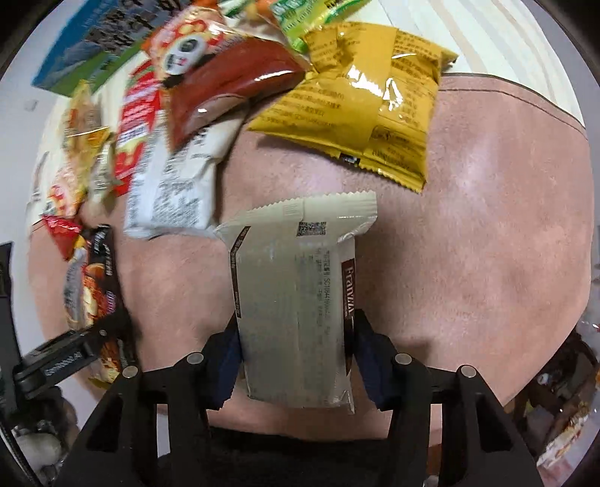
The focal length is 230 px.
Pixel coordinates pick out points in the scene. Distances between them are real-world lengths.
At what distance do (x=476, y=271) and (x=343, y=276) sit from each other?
0.09 meters

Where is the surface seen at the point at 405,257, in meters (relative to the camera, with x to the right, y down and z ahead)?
(0.057, 0.003, 0.115)

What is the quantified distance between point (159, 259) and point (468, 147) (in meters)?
0.23

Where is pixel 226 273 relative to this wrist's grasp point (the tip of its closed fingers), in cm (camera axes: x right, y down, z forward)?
(-4.6, -2.4, 0.9)

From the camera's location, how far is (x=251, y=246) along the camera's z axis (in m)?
0.09

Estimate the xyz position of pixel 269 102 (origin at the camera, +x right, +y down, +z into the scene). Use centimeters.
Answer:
(-2.0, -10.2, 13.1)

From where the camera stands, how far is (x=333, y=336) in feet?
0.28

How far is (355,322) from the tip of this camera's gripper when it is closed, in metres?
0.04

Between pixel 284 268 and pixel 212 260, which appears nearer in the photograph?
pixel 284 268

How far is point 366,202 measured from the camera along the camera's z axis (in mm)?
101

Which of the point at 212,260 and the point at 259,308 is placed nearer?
the point at 259,308

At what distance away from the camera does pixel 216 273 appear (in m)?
0.14

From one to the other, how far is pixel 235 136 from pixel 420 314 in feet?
0.52

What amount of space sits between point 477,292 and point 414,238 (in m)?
0.05

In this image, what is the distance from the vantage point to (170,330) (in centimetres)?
14.8

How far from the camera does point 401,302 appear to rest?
0.375ft

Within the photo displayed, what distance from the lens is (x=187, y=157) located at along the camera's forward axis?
0.13 meters

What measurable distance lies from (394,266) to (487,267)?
0.06 metres

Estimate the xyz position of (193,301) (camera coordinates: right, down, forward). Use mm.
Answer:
(-72, 33, 144)

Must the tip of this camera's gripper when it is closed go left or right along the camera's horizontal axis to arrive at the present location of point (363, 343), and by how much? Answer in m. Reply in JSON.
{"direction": "right", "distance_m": 0.025}

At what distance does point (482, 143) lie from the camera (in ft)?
0.33

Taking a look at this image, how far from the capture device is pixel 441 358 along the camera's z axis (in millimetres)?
107

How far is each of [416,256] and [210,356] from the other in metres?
0.11

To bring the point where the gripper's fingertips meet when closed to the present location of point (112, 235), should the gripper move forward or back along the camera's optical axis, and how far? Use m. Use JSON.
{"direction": "forward", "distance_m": 0.034}

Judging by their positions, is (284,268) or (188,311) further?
(188,311)
